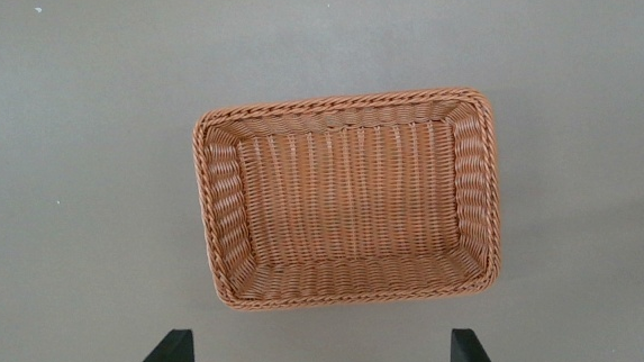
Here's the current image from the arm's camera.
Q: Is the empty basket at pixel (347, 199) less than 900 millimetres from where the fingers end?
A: Yes.
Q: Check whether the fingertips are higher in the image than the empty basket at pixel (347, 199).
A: No.
